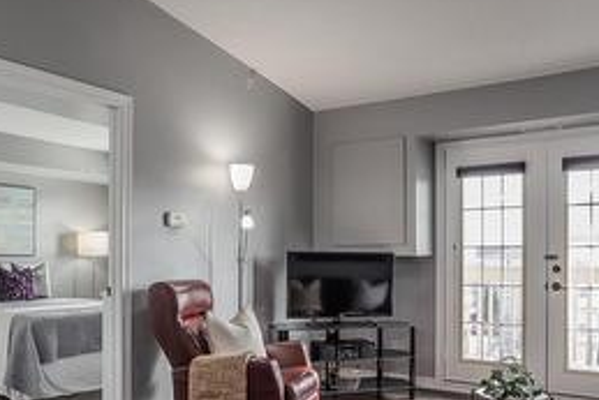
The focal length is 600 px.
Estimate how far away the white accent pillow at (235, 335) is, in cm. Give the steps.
Opposite edges: (205, 332), (262, 332)
Physical size ≈ 33.7 cm
Size in pixels = 262 − 205 = 57 px
Distance = focal length × physical size ÷ size in pixels = 600 × 33.7 ÷ 57 = 354.7 cm
